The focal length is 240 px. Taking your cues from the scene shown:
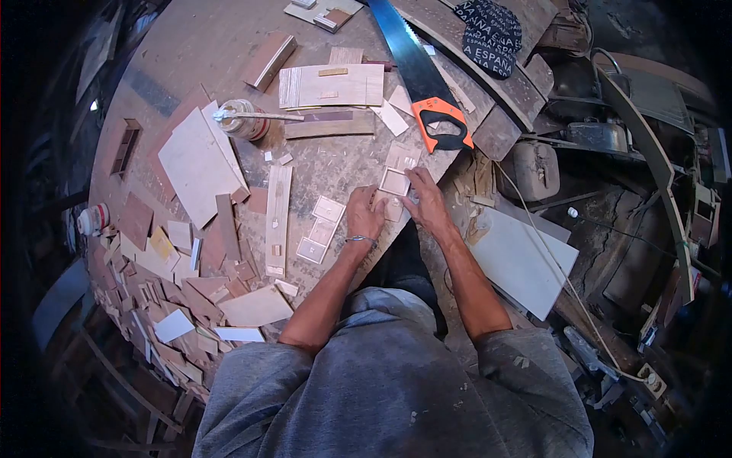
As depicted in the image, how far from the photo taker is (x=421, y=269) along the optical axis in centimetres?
76.7

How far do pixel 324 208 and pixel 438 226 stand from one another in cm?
25.3

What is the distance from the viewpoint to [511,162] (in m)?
1.03

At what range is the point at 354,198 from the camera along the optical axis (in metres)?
0.48

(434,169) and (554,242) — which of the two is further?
(554,242)

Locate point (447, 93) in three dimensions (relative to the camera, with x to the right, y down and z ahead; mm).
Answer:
(159, -333, 456)

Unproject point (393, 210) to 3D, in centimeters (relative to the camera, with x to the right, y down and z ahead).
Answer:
(3.4, -6.2, 54.1)

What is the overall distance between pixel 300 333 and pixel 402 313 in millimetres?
238

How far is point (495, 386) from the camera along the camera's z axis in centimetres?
22.4

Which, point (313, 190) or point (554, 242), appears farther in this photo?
point (554, 242)

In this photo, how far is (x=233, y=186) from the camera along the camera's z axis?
461 mm

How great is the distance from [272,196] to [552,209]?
1542mm

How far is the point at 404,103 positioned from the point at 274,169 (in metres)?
0.33

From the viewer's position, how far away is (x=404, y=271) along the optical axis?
0.75 meters

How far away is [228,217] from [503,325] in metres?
0.62

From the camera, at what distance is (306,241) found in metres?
0.54

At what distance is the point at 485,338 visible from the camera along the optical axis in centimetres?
33.3

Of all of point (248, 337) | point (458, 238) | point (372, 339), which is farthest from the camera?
point (248, 337)

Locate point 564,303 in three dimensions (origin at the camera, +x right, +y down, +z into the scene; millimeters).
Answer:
(843, 304, 786)

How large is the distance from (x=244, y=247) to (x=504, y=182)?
126.8cm

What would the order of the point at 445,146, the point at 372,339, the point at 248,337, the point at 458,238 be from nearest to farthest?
the point at 372,339, the point at 458,238, the point at 445,146, the point at 248,337

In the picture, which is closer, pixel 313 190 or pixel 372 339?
pixel 372 339

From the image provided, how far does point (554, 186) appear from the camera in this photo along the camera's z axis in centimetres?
95.5
